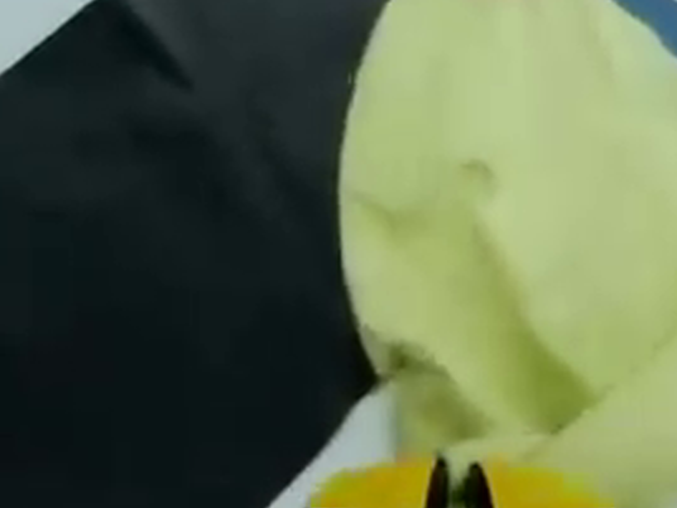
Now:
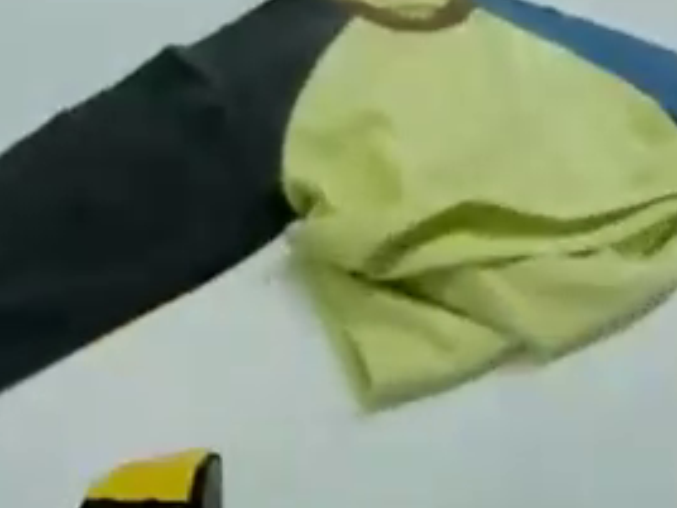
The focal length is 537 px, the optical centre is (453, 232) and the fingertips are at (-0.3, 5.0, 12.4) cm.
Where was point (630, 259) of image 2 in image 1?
out of view
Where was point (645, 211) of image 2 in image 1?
out of view
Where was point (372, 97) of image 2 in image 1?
[455, 104]
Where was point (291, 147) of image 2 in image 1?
[352, 211]
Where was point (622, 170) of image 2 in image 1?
out of view
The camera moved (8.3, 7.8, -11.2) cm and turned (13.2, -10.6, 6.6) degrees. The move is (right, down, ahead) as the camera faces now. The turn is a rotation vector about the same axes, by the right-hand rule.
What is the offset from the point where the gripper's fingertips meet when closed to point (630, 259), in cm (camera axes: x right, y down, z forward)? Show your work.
Match in image 1: out of view, so can't triangulate
Depth by eye: about 28.8 cm
Right of the camera: about 9.9 cm
Down from the camera: about 1.5 cm
Offset = (right, down, depth) - fingertips = (9.9, 1.5, 28.8) - (-0.3, 5.0, 12.4) = (10.2, -3.5, 16.4) cm
Is that point where the fingertips would close? no
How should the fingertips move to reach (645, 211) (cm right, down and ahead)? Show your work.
Match in image 1: out of view, so can't triangulate
Depth by eye: about 30.4 cm
Right of the camera: about 11.4 cm
Down from the camera: about -1.3 cm
Offset = (right, down, depth) - fingertips = (11.4, -1.3, 30.4) - (-0.3, 5.0, 12.4) = (11.7, -6.3, 18.0) cm
Is that point where the fingertips would close? no
